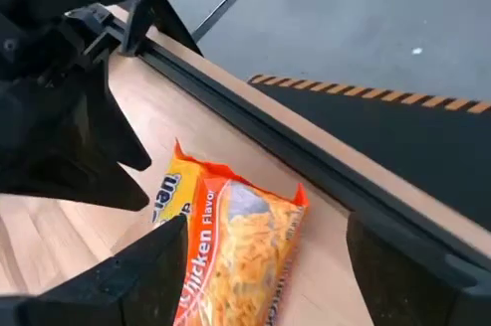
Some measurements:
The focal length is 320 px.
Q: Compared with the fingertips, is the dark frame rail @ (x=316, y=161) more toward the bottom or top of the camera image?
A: The dark frame rail @ (x=316, y=161) is closer to the top edge than the fingertips.
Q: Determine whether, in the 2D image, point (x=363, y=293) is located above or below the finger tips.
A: Point (x=363, y=293) appears below the finger tips in the 2D image.
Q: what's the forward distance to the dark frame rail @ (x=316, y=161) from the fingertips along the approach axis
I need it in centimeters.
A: Still 12.4cm.
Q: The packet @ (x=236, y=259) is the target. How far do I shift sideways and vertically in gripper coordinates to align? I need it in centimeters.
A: Move 1.0cm to the left and 5.6cm down.
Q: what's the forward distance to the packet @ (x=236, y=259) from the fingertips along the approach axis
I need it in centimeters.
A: Still 6.7cm.
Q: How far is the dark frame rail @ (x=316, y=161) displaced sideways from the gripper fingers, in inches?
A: About 1.8in to the right, I think.
